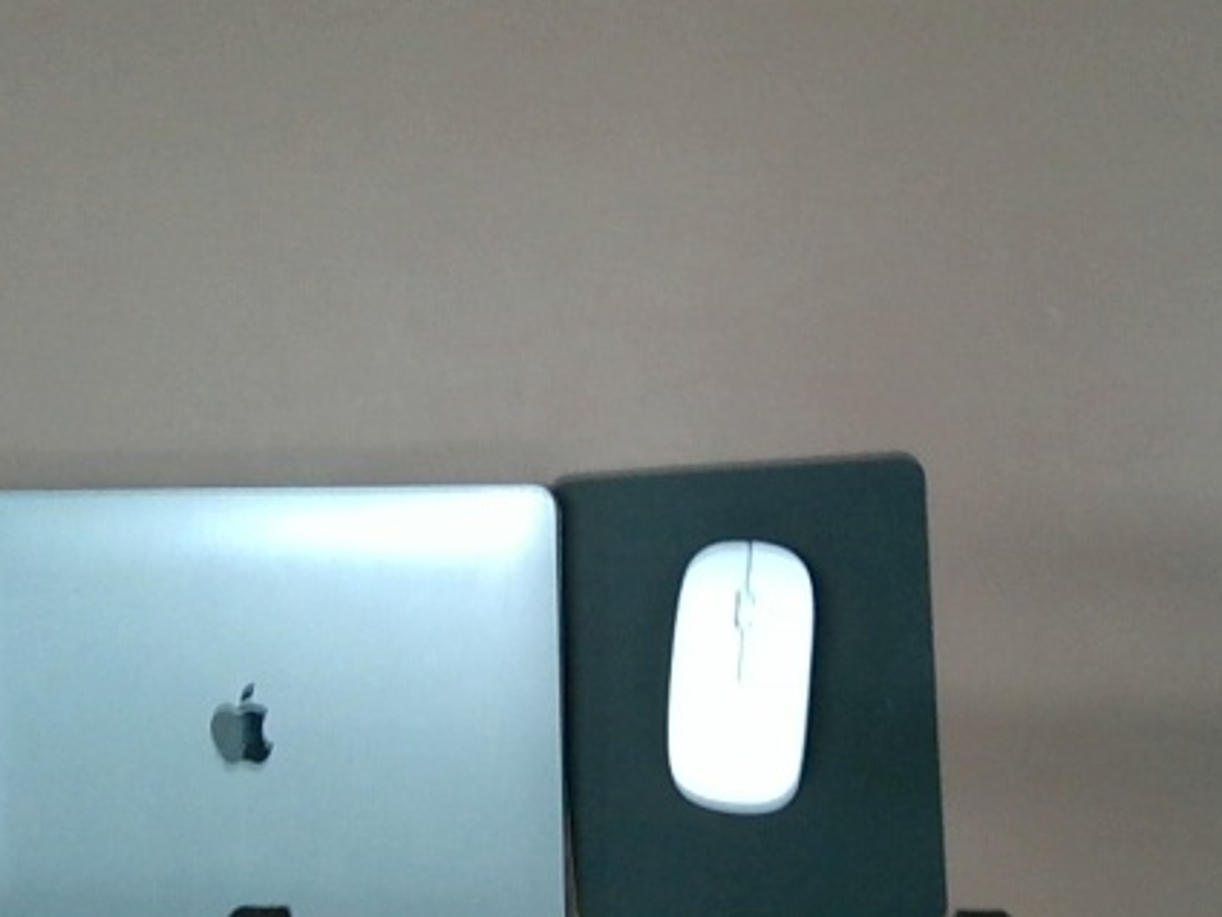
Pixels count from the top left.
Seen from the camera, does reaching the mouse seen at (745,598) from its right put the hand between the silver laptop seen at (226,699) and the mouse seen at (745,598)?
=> no
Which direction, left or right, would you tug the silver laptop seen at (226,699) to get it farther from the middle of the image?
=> left
